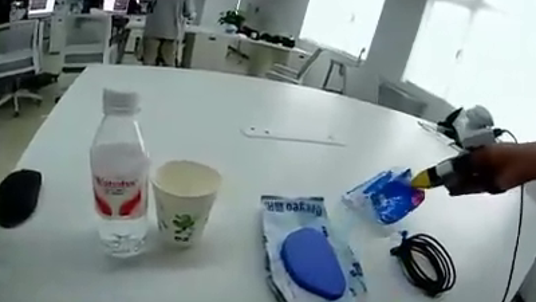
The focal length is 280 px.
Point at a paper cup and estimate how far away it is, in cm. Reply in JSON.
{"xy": [185, 202], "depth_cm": 26.7}
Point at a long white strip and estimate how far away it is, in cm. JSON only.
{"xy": [291, 136], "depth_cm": 67.0}
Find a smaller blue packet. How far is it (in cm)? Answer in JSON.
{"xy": [385, 196], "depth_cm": 45.0}
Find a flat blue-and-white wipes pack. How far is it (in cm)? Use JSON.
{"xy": [283, 222], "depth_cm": 38.1}
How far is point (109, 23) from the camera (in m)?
1.975
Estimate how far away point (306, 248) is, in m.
0.347
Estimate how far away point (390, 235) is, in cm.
43.2
